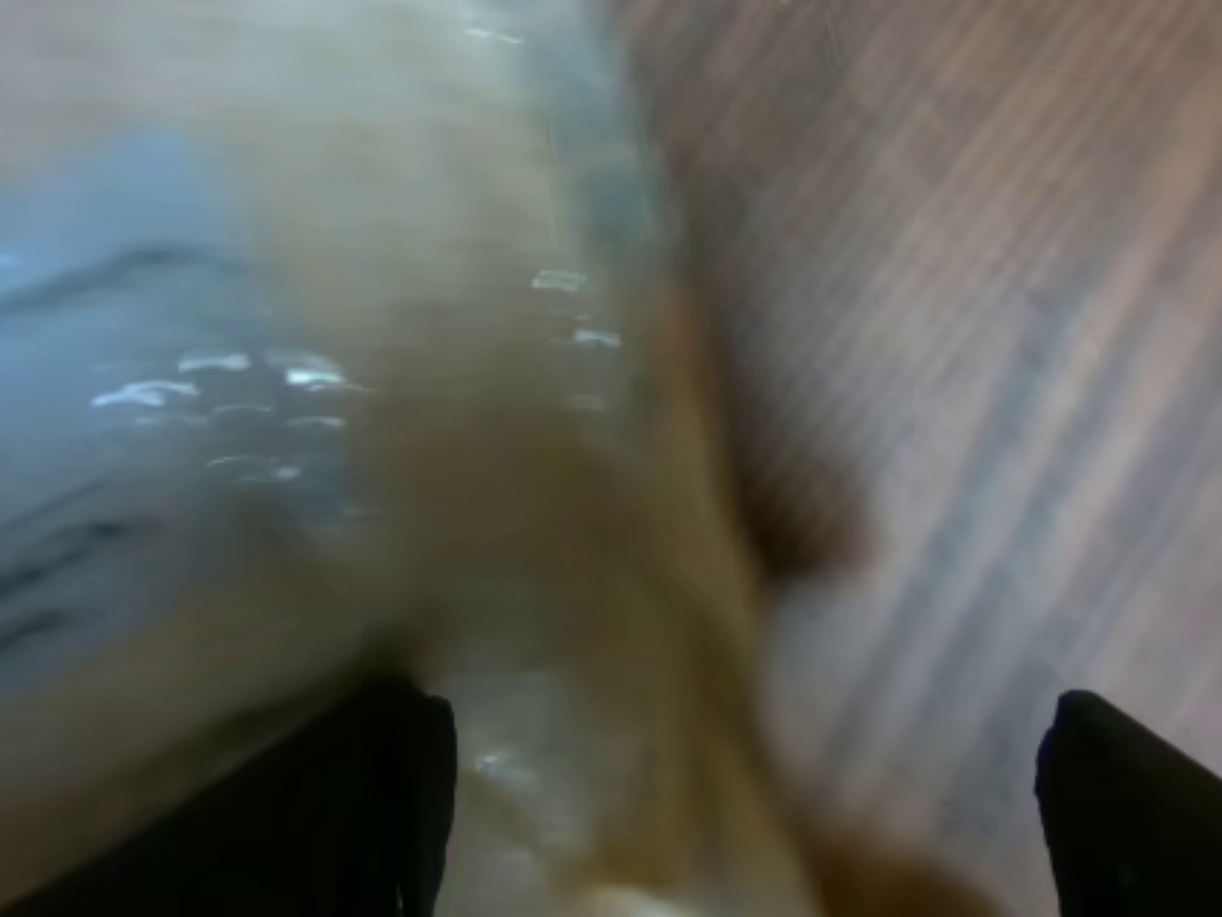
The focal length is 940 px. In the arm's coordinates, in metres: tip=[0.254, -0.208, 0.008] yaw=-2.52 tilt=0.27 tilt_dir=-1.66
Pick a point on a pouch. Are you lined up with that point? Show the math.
Pouch: at (242, 401)
Where the gripper would land: (698, 643)
Offset right in the picture ≈ -0.047 m
Offset up in the picture ≈ 0.032 m
Picture right, in the arm's axes = (cos(yaw), sin(yaw)) = (cos(-2.52), sin(-2.52)) = (-0.813, -0.582)
Picture up, in the arm's axes = (-sin(yaw), cos(yaw)) = (0.582, -0.813)
Move = offset right × picture right + offset up × picture up = -0.047 × (-0.813, -0.582) + 0.032 × (0.582, -0.813) = (0.057, 0.001) m
Goal = tip + move = (0.254, -0.208) + (0.057, 0.001) = (0.311, -0.207) m
Length of the move = √(0.057² + 0.001²) = 0.057 m
Lined up (within 0.02 m)? 0.057 ≥ 0.02, so no
